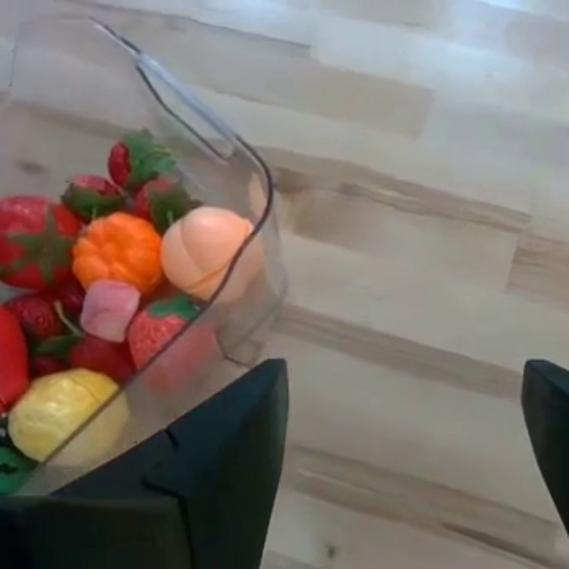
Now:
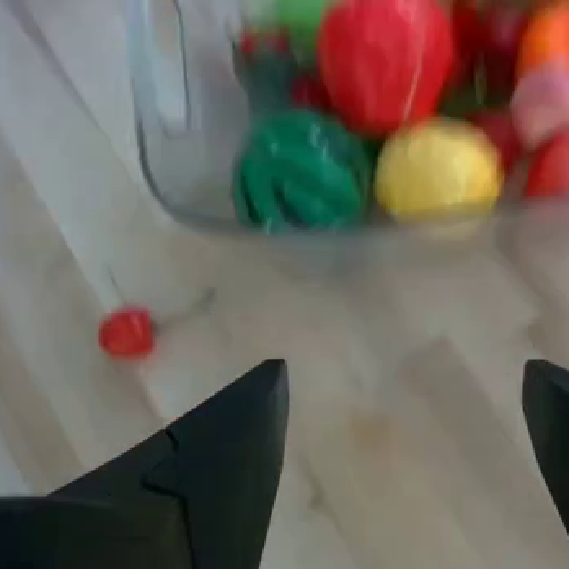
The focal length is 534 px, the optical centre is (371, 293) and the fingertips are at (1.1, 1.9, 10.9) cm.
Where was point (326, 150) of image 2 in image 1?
out of view
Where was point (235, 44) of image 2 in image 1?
out of view
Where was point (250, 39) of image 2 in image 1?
out of view
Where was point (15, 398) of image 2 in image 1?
out of view
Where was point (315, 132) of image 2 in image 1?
out of view
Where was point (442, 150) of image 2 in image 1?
[35, 406]
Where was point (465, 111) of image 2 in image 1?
[67, 348]
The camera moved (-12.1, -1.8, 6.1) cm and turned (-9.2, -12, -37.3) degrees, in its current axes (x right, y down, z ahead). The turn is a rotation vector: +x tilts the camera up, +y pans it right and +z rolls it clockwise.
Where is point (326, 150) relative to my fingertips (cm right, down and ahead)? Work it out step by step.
In image 1: out of view, so can't triangulate
Depth by eye ≈ 21.1 cm
Right of the camera = (x − centre x) × depth ÷ focal length = (326 − 371) × 21.1 ÷ 534 = -1.8 cm
Down from the camera = (y − centre y) × depth ÷ focal length = (150 − 293) × 21.1 ÷ 534 = -5.7 cm
From the fingertips = (right, down, depth) − fingertips = (-1.8, -5.7, 21.1) − (1.1, 1.9, 10.9) = (-2.9, -7.6, 10.2) cm
Between the fingers? no
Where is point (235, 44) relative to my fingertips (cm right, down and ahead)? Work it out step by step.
In image 1: out of view, so can't triangulate
Depth by eye ≈ 25.4 cm
Right of the camera = (x − centre x) × depth ÷ focal length = (235 − 371) × 25.4 ÷ 534 = -6.5 cm
Down from the camera = (y − centre y) × depth ÷ focal length = (44 − 293) × 25.4 ÷ 534 = -11.8 cm
From the fingertips = (right, down, depth) − fingertips = (-6.5, -11.8, 25.4) − (1.1, 1.9, 10.9) = (-7.6, -13.7, 14.5) cm
Between the fingers? no
